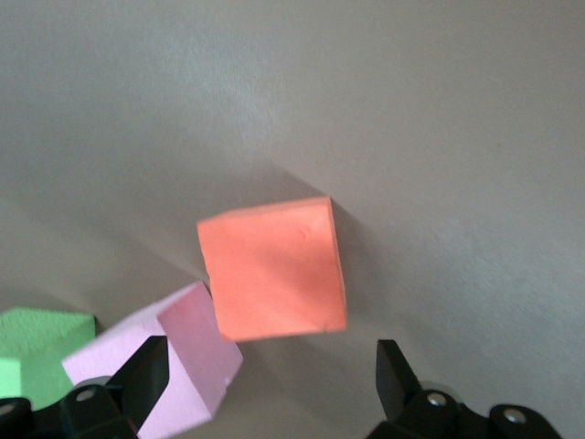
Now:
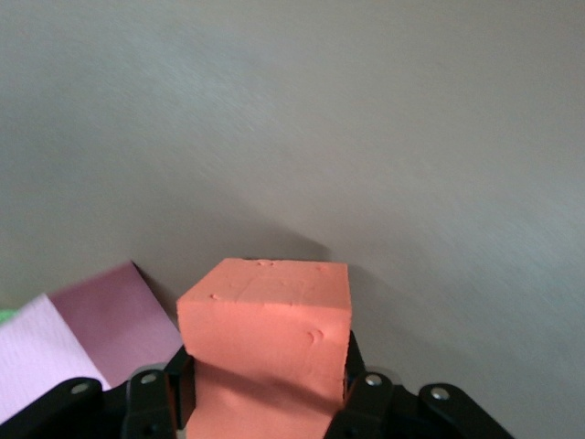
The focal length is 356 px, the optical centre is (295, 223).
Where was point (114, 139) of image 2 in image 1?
[202, 175]
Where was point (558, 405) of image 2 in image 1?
out of view
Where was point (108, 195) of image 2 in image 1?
[189, 223]
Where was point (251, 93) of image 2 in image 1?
[333, 150]
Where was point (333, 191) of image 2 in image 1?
[395, 242]
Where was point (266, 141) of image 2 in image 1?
[341, 193]
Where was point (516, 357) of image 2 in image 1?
[537, 400]
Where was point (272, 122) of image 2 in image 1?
[349, 177]
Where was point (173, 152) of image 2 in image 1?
[255, 192]
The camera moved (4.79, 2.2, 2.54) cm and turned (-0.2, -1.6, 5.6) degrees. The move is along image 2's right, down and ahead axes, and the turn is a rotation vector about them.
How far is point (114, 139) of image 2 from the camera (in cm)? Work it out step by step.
Same point in image 1: (202, 175)
Lens distortion: small
With the camera's turn undone = (202, 175) rotated by (0.2, 1.6, -5.6) degrees = (208, 183)
Parallax in x = 208 - 114 = 94 px
Pixels from centre = 208 - 295 = -87 px
Depth = (focal length × move right - pixels from centre × move ahead) / parallax = (356 × 4.79 - (-87) × 2.54) / 94 = (1705.24 - (-220.98)) / 94 = 1926.22 / 94 = 20.5 cm
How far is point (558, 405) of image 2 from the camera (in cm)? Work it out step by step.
Same point in image 1: out of view, so can't triangulate
Depth ≈ 19.3 cm
